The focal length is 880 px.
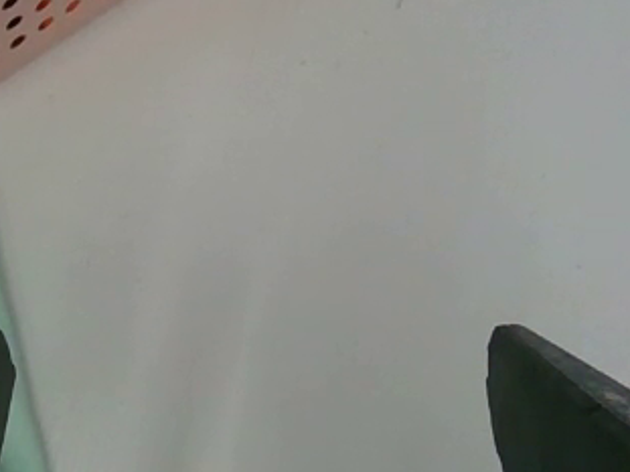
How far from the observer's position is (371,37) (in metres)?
0.433

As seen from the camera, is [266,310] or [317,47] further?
[317,47]

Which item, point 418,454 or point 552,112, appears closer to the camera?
point 418,454

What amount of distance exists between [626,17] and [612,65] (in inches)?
1.25

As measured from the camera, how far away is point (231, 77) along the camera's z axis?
0.412 meters

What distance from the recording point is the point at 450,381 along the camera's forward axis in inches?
15.04

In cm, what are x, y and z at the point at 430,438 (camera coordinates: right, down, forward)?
(4.8, 8.5, 37.2)

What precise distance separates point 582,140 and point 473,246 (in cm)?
8.2

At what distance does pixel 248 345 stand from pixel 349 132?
0.113 m

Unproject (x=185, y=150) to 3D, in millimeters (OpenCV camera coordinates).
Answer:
(-60, -39, 396)

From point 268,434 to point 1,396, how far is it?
0.231 m

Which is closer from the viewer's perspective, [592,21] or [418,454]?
[418,454]

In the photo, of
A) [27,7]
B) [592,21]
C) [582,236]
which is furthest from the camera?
[592,21]

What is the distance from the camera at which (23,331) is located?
356 mm

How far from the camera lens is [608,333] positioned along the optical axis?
0.402 meters

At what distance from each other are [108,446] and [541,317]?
7.78 inches

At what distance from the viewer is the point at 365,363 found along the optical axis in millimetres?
378

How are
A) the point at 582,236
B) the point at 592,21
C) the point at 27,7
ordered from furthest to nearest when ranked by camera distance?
the point at 592,21, the point at 582,236, the point at 27,7

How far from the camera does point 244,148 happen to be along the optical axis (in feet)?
1.317

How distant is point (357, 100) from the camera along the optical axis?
1.378 ft

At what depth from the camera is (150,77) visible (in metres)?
0.405

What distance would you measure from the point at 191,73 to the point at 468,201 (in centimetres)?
14.3

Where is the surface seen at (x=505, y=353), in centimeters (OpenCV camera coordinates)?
(3.0, 1.9, 14.1)
